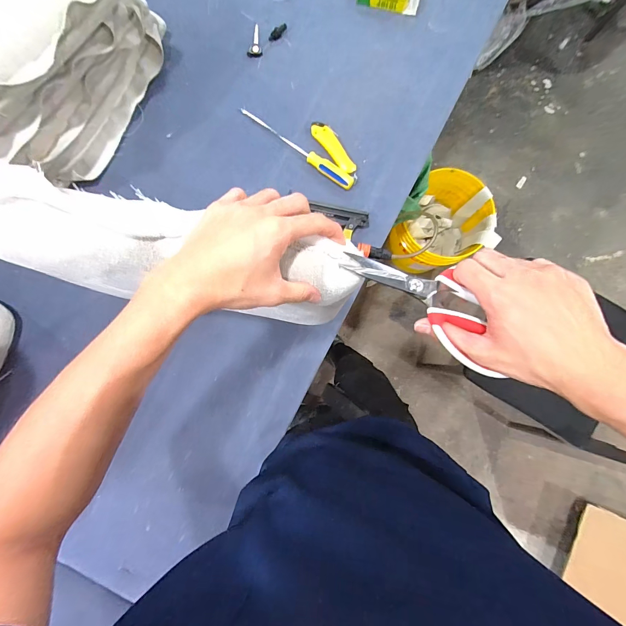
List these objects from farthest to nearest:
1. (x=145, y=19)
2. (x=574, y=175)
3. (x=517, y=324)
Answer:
1. (x=574, y=175)
2. (x=145, y=19)
3. (x=517, y=324)

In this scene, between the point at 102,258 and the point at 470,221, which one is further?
the point at 470,221

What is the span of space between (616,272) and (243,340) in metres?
1.791

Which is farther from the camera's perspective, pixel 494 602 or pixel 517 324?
pixel 517 324

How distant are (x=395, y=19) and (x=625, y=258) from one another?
4.932ft

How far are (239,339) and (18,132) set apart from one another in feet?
1.744

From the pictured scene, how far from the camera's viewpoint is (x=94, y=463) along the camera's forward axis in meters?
0.270

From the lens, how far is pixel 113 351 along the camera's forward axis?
261mm

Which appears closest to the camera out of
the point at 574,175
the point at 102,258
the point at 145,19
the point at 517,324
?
the point at 517,324

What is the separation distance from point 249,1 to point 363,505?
1.047 m

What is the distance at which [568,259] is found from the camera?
152.6 centimetres

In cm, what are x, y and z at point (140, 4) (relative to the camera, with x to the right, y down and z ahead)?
(-34.6, -61.8, 66.5)

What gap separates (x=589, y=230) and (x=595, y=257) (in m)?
0.135

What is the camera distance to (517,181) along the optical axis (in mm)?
1567

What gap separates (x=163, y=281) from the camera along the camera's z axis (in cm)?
26.1

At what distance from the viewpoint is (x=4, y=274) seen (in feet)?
2.245

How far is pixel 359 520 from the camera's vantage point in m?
0.268

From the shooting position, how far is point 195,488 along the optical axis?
2.241 ft

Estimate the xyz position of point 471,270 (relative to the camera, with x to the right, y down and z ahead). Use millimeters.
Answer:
(142, -38, 297)

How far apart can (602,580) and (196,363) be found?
1666 mm

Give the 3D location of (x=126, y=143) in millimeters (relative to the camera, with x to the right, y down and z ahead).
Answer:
(-416, -378, 741)

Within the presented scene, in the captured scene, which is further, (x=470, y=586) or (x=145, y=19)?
(x=145, y=19)

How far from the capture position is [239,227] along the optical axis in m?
0.277
